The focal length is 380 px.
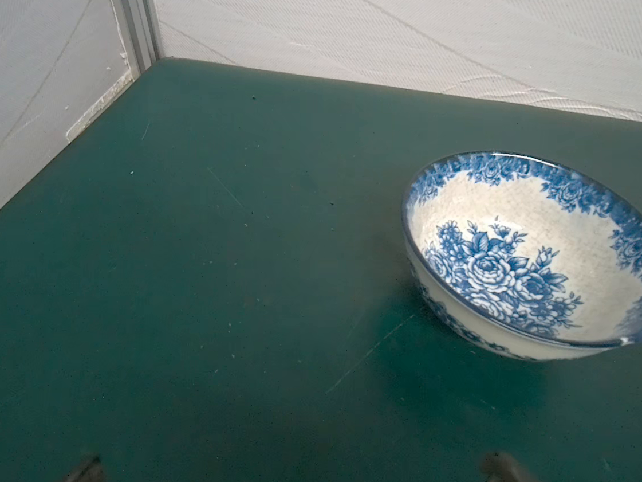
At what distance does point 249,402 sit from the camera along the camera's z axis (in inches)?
7.16

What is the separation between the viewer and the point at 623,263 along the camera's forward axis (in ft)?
0.65

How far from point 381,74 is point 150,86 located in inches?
9.41

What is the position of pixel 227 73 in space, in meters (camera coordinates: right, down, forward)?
(-0.103, -0.168, 0.416)

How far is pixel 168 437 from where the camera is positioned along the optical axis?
0.17 metres

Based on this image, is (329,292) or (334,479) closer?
(334,479)

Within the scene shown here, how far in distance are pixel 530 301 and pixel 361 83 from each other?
27.8 centimetres

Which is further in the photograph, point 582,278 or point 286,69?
point 286,69

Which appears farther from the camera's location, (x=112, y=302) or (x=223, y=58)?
(x=223, y=58)

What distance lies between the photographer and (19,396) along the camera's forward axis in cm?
17.4

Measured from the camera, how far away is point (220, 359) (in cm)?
19.6

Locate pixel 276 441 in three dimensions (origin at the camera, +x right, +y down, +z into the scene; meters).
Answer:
(-0.021, 0.086, 0.171)

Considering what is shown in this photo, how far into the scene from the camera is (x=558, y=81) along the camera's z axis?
0.40 m

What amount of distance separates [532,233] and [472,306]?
0.10 metres

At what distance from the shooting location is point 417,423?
182mm

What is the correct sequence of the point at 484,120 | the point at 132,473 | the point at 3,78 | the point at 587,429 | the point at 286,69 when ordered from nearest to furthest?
the point at 132,473 → the point at 587,429 → the point at 3,78 → the point at 484,120 → the point at 286,69

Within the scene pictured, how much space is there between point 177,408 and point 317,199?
0.16 metres

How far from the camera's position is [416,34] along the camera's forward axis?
0.39 m

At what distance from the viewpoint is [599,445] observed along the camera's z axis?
0.18 metres

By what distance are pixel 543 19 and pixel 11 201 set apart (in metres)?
0.46

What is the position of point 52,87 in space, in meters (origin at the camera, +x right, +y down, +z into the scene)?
(-0.248, -0.131, 0.342)

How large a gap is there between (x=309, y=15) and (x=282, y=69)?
61 millimetres

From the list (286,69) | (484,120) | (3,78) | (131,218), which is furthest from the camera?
(286,69)
